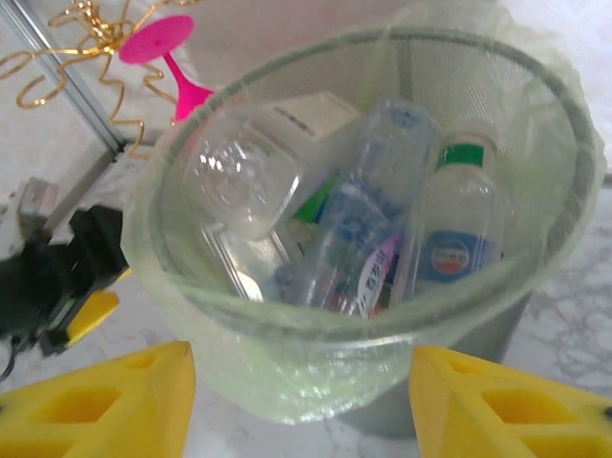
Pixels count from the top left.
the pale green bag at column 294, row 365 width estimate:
27.5 cm
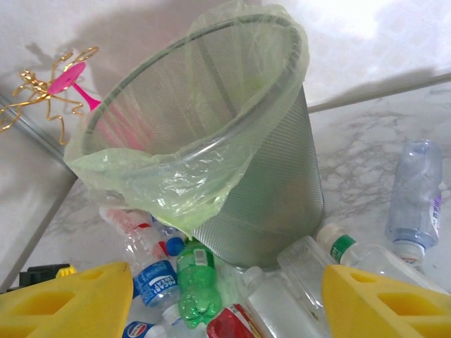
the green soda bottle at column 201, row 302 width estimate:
5.4 cm
